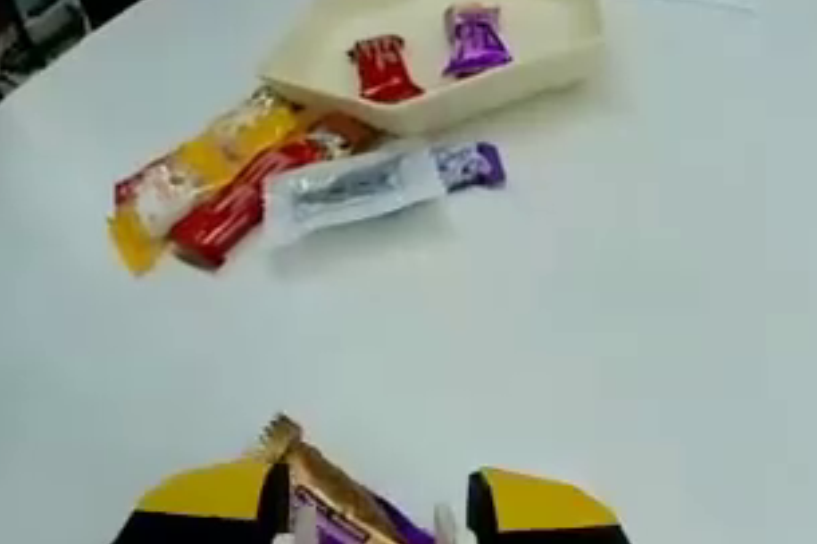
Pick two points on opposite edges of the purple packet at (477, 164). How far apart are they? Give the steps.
Physical size ≈ 3.0 cm
Edge pixels: (437, 170), (501, 162)
Apparent size = √((501 − 437)² + (170 − 162)²) = 64 px
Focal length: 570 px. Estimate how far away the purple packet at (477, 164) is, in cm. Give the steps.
Distance = focal length × physical size / apparent size = 570 × 3.0 / 64 = 26.7 cm
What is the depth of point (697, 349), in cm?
16.0
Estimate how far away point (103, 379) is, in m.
0.22
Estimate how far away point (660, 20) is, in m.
0.32
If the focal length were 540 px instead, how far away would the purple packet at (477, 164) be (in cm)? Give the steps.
Distance = focal length × physical size / apparent size = 540 × 3.0 / 64 = 25.3 cm
